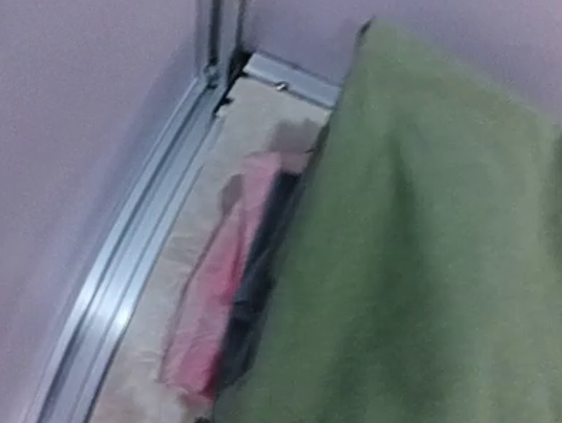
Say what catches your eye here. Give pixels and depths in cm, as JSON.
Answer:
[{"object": "rail", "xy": [100, 318], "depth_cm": 29.3}]

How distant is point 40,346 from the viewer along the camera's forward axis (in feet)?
0.884

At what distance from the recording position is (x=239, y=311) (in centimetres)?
23.4

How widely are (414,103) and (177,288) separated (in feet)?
0.600

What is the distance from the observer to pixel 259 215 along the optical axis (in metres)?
0.254

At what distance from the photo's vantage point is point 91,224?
11.73 inches

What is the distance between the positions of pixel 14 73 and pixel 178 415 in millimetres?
212

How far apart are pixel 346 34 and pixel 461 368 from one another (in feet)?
0.815

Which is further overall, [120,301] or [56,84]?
[120,301]

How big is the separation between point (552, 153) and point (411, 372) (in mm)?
132

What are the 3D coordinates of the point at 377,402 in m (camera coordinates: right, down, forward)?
(0.036, 0.074, 0.174)

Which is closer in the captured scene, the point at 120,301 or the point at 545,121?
the point at 545,121

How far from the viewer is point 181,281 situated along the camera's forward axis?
0.302 m

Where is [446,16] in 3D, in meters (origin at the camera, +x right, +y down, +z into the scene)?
(0.102, -0.126, 0.281)

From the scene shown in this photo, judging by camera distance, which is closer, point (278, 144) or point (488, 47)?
point (488, 47)

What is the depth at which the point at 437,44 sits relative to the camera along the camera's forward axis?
30.6 centimetres

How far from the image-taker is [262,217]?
0.826ft

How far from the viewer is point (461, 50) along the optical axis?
300mm
